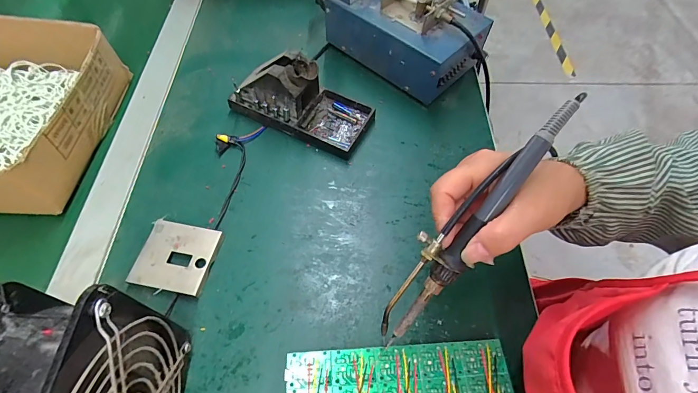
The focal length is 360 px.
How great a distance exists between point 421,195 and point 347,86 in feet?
0.656

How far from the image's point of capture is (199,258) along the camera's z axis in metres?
0.338

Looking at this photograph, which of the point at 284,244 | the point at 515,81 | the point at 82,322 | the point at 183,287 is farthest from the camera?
the point at 515,81

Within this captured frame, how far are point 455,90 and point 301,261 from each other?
0.302 metres

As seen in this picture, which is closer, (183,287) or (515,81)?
(183,287)

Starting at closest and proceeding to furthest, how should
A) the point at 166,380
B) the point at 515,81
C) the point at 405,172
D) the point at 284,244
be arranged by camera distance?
1. the point at 166,380
2. the point at 284,244
3. the point at 405,172
4. the point at 515,81

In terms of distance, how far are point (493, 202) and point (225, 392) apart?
253mm

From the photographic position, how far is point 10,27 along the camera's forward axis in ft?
1.429

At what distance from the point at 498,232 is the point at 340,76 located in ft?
1.146

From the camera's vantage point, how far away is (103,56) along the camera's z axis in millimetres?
419

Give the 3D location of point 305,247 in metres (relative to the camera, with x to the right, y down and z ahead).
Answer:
(-0.043, 0.050, 0.356)

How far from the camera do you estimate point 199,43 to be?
0.517 meters

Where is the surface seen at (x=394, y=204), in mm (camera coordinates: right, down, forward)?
(49, 9, 386)

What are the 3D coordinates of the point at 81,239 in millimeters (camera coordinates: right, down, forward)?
(-260, 42, 353)

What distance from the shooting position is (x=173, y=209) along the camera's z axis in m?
0.373

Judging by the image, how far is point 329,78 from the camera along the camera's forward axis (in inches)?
19.86

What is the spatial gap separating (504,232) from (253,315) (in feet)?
0.721

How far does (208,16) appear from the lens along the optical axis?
554 mm

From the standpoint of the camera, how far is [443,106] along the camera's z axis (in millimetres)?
462

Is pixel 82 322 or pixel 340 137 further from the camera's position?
pixel 340 137

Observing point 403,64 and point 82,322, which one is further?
point 403,64

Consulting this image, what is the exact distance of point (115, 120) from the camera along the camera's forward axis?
0.450m

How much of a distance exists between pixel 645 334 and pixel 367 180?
26.1 cm
